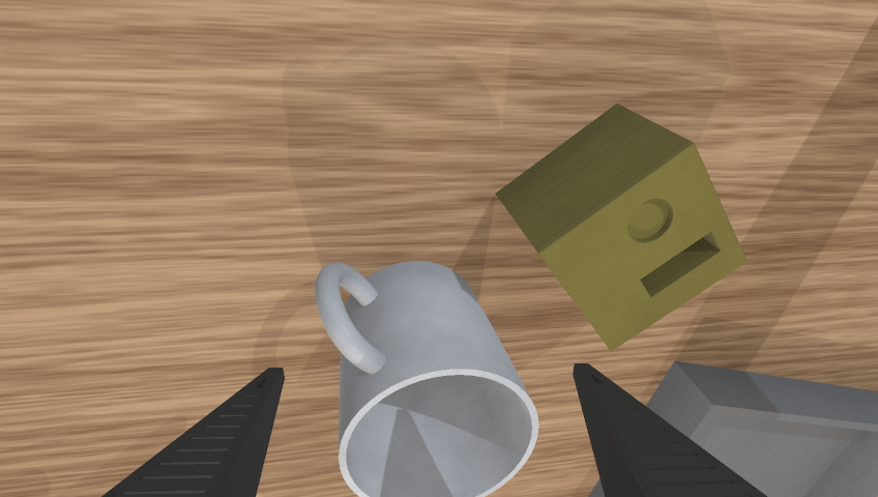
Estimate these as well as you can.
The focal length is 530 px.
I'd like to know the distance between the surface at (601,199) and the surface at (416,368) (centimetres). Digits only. 9.9
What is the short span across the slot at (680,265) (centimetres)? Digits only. 1.3
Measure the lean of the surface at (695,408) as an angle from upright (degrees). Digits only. 0
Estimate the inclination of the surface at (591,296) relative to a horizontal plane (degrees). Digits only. 0
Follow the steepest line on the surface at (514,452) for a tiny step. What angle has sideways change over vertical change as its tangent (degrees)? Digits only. 2
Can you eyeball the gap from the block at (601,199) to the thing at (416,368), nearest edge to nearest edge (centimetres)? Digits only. 3.7
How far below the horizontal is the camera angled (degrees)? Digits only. 59
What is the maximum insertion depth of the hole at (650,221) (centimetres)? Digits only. 0.3
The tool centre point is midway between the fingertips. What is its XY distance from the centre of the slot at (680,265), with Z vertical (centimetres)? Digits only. 11.9
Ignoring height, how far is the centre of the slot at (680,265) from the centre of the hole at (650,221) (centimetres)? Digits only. 3.0
